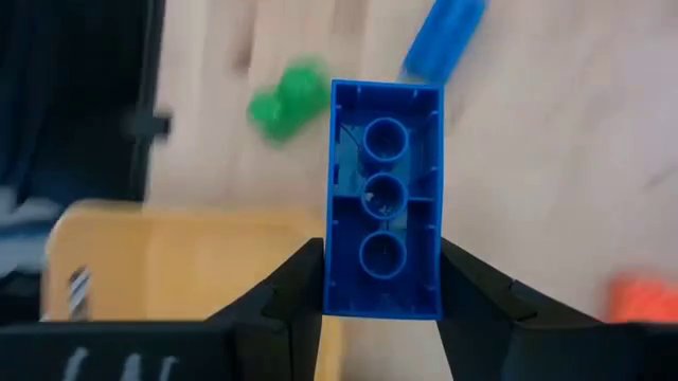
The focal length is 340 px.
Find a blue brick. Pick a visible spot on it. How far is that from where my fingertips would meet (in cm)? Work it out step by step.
Where the fingertips would meet: at (373, 251), depth: about 10.9 cm
Blue brick: at (384, 196), depth: about 9.6 cm
Forward = object depth - fingertip depth = 9.6 - 10.9 = -1.3 cm
Right of the fingertips: about 0.2 cm
Down from the fingertips: about -1.8 cm
Total distance = sqrt(forward^2 + right^2 + down^2) = sqrt((-1.3)^2 + 0.2^2 + (-1.8)^2) = 2.2 cm
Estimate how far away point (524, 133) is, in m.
0.222
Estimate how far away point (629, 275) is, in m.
0.207
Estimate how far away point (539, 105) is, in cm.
21.9
